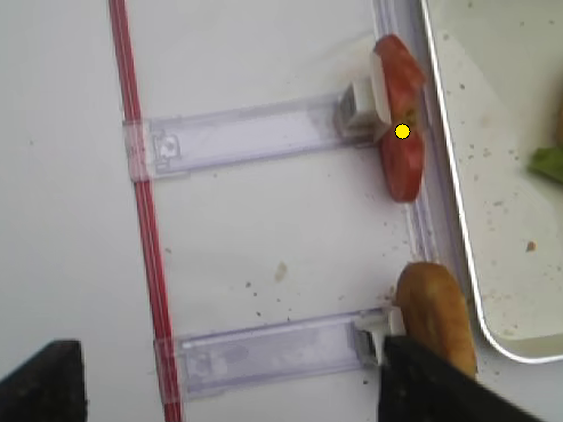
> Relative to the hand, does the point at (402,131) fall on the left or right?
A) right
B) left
A
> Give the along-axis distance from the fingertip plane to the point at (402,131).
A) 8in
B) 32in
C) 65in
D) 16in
A
